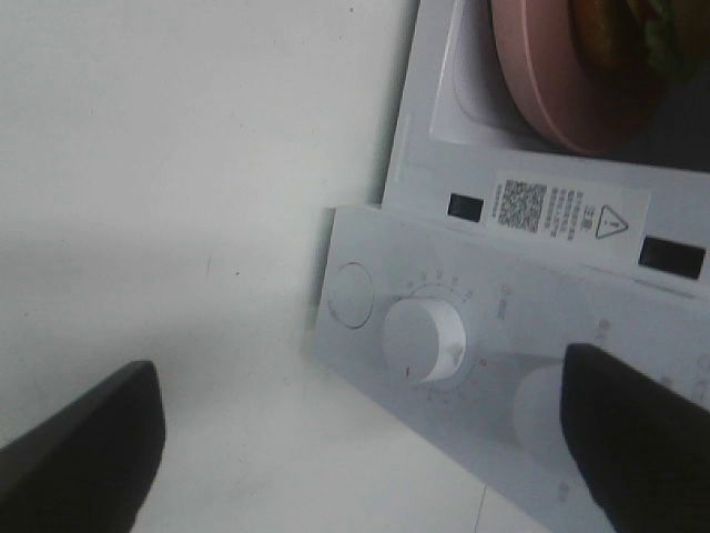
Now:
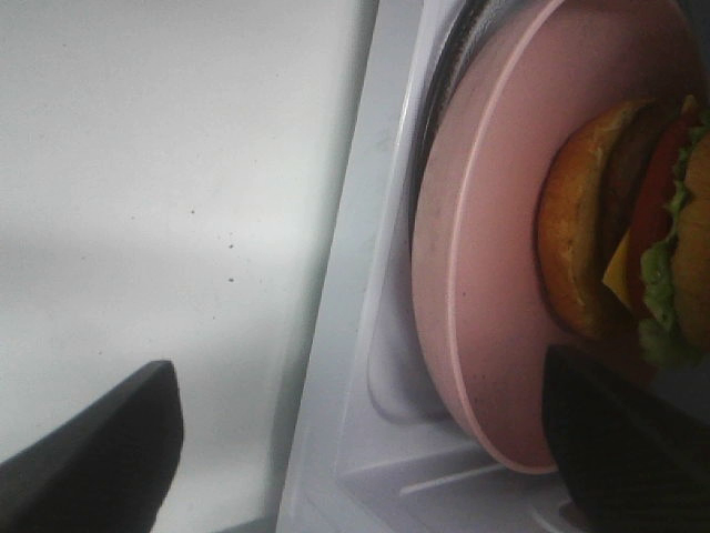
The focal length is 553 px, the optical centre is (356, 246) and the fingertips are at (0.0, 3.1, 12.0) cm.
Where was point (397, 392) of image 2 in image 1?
[477, 106]
